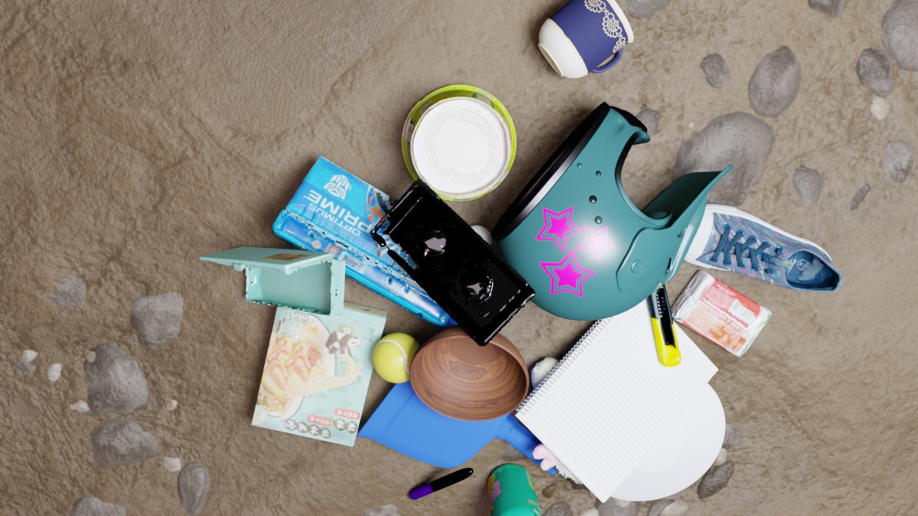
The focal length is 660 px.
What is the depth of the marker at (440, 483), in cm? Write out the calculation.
Edge pixels: (408, 496), (473, 470)
Physical span parallel to the image plane: about 9.9 cm
Apparent span = sqrt((473 - 408)^2 + (496 - 470)^2) = 70 px
Depth = focal length * physical span / apparent span = 660 * 9.9 / 70 = 93.3 cm
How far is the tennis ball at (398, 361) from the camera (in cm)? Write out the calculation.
Edge pixels: (395, 332), (395, 383)
Physical span parallel to the image plane: about 6.7 cm
Apparent span = 383 - 332 = 51 px
Depth = focal length * physical span / apparent span = 660 * 6.7 / 51 = 86.7 cm
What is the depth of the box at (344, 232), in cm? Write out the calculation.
Edge pixels: (276, 219), (453, 322)
Physical span parallel to the image plane: about 26.3 cm
Apparent span = sqrt((453 - 276)^2 + (322 - 219)^2) = 205 px
Depth = focal length * physical span / apparent span = 660 * 26.3 / 205 = 84.7 cm
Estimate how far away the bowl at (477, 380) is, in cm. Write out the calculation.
Edge pixels: (409, 374), (529, 374)
Physical span parallel to the image plane: about 15.1 cm
Apparent span = 529 - 409 = 120 px
Depth = focal length * physical span / apparent span = 660 * 15.1 / 120 = 83.0 cm
